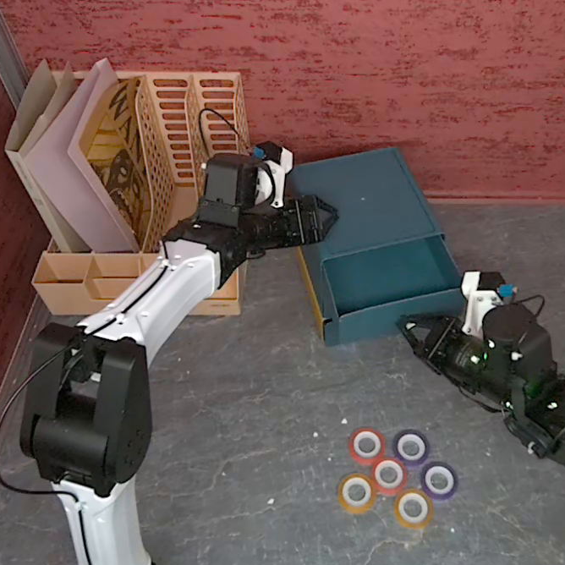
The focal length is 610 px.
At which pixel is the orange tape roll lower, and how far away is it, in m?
(414, 508), 0.860 m
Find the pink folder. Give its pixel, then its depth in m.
(87, 225), 0.998 m
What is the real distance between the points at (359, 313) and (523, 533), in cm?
38.1
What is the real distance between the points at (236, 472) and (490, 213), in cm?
69.0
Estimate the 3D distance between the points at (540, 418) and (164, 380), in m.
0.598
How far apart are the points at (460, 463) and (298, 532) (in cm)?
25.4
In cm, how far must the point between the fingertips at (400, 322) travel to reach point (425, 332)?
4.3
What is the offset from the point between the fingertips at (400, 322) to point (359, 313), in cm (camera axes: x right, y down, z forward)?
-5.7, -1.5, -3.0
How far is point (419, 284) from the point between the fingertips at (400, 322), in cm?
10.1
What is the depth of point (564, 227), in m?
1.201
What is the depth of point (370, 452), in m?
0.905
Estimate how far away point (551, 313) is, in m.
1.073
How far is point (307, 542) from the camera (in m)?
0.829
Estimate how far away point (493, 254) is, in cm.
115.5
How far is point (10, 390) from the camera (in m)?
1.019
